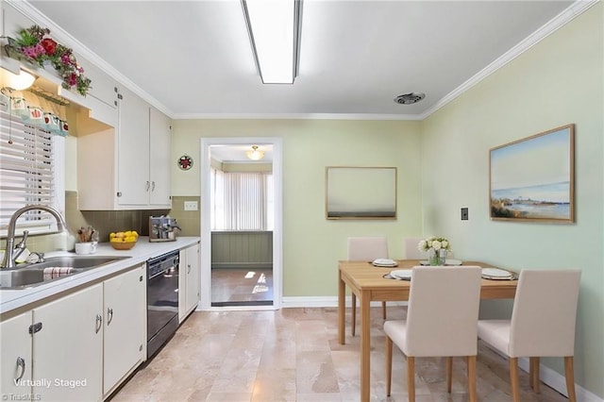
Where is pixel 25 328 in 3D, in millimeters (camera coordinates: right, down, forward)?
(-1195, 552, 1300)

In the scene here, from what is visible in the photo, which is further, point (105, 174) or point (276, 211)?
point (276, 211)

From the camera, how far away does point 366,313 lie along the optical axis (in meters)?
1.99

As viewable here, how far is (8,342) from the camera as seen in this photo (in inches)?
47.9

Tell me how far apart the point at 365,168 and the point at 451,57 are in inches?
67.1

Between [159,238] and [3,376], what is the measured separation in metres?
2.15

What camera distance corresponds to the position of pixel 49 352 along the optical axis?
1.42 metres

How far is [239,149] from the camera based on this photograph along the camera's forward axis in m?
5.50

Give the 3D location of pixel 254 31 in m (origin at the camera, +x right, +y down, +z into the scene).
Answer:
(-0.30, -1.07, 1.90)

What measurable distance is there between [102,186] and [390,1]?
261 cm

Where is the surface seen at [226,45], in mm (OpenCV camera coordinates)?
(-551, -1141, 2213)

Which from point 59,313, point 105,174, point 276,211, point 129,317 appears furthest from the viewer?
point 276,211

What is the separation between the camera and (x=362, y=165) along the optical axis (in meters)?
3.92

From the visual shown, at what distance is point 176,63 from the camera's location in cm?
249

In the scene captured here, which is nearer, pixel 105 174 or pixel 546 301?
pixel 546 301

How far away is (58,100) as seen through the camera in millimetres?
2293

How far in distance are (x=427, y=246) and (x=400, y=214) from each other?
155 cm

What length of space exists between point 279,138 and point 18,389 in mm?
3189

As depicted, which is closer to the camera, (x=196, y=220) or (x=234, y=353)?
(x=234, y=353)

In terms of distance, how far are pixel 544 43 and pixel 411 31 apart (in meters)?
0.93

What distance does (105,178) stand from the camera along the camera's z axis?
8.50 ft

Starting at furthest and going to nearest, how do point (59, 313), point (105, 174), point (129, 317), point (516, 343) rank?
point (105, 174), point (129, 317), point (516, 343), point (59, 313)

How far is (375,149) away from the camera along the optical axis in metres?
3.94
